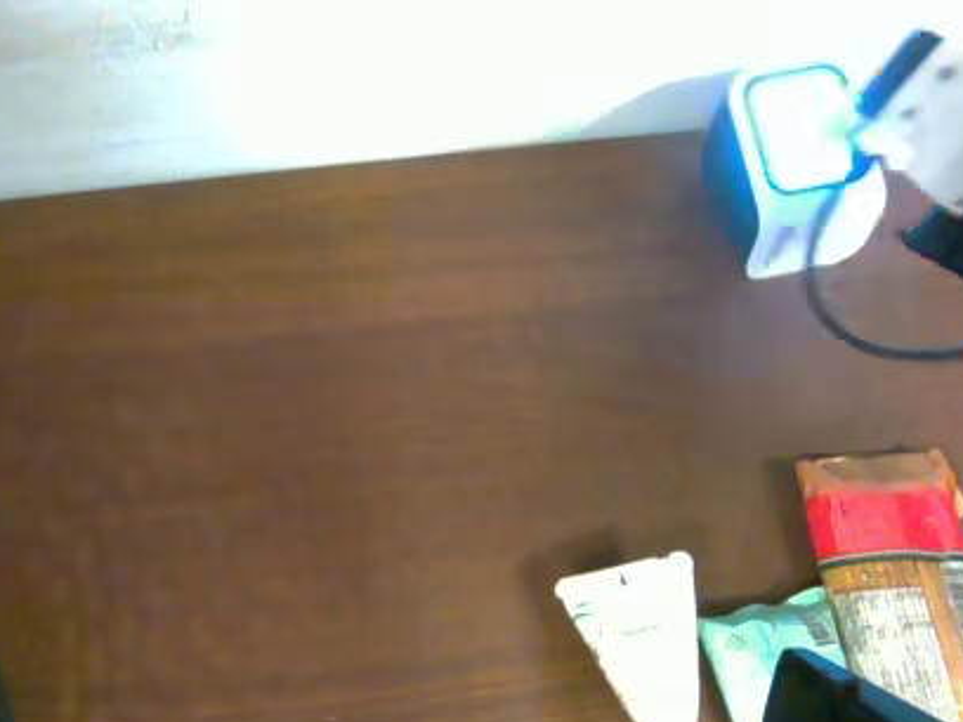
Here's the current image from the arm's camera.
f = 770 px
(1) need to line the fingers up with the white tube, which way, left or right? Reply in plain English.
Solution: Right for the white tube.
(2) Is the separation between the teal packet and the tool tip below 0.19m?
Solution: No
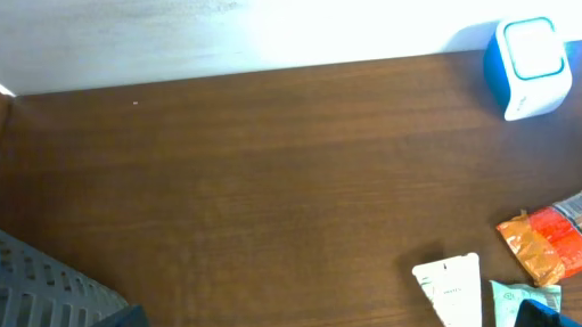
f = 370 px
(3) need to line the fingers up with the white tube seen at <449, 277>, which way, left or right? Reply in plain English.
Solution: Right for the white tube seen at <449, 277>.
(4) Is the separation between the grey gridded bin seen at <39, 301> and the tool tip below 0.67m?
Solution: Yes
